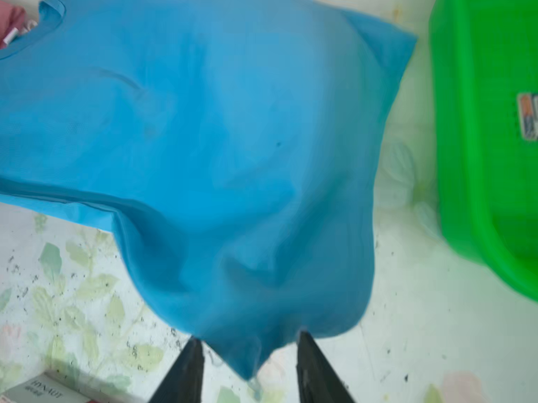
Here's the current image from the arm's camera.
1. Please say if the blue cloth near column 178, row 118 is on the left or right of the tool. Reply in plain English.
Horizontally, the blue cloth near column 178, row 118 is offset from the gripper to the left.
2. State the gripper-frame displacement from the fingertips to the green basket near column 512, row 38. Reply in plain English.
To bring the fingertips to the green basket near column 512, row 38, the gripper must move 12.4in to the right, 5.2in up and 10.7in forward.
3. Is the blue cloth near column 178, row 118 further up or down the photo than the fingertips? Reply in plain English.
The blue cloth near column 178, row 118 is further up in the photo.
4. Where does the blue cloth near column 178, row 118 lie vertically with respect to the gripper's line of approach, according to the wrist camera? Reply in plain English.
To bring the jaws onto the blue cloth near column 178, row 118 vertically in the wrist view, the gripper should travel 2.0in up.
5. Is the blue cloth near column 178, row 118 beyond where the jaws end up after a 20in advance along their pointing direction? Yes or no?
no
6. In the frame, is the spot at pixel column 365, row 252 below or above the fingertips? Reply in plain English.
In the frame, the spot at pixel column 365, row 252 is above the fingertips.
